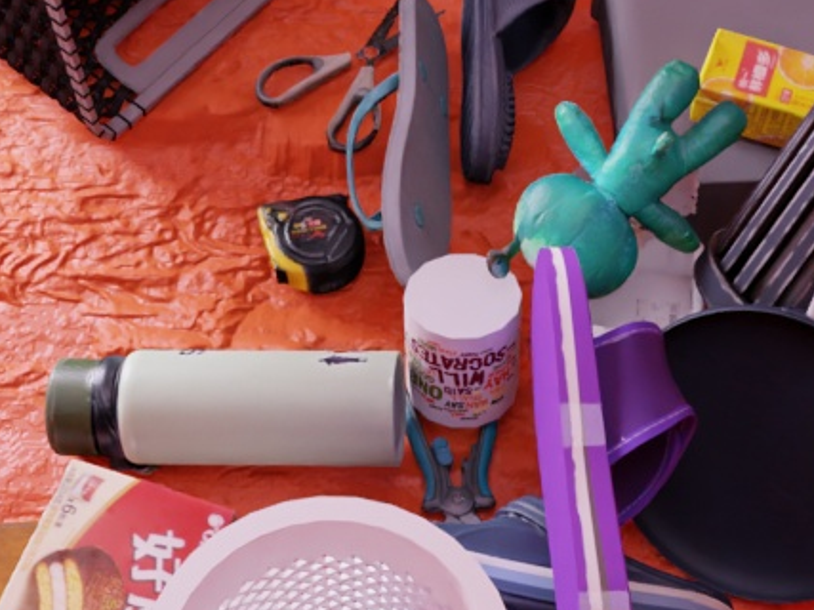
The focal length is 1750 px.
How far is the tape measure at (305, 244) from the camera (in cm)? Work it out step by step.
Edges: (261, 236), (365, 236)
Physical span across the view ≈ 7.3 cm
Apparent span = 365 - 261 = 104 px
Distance = focal length · physical span / apparent span = 1750 · 7.3 / 104 = 122.8 cm
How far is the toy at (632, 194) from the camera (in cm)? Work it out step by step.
Edges: (693, 65), (589, 295)
Physical span across the view ≈ 16.1 cm
Apparent span = √((693 - 589)² + (295 - 65)²) = 252 px
Distance = focal length · physical span / apparent span = 1750 · 16.1 / 252 = 111.8 cm
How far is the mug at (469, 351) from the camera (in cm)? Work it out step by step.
Edges: (462, 253), (462, 427)
Physical span across the view ≈ 11.6 cm
Apparent span = 427 - 253 = 174 px
Distance = focal length · physical span / apparent span = 1750 · 11.6 / 174 = 116.7 cm
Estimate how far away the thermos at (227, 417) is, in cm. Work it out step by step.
Edges: (45, 408), (407, 408)
Physical span across the view ≈ 23.7 cm
Apparent span = 407 - 45 = 362 px
Distance = focal length · physical span / apparent span = 1750 · 23.7 / 362 = 114.6 cm
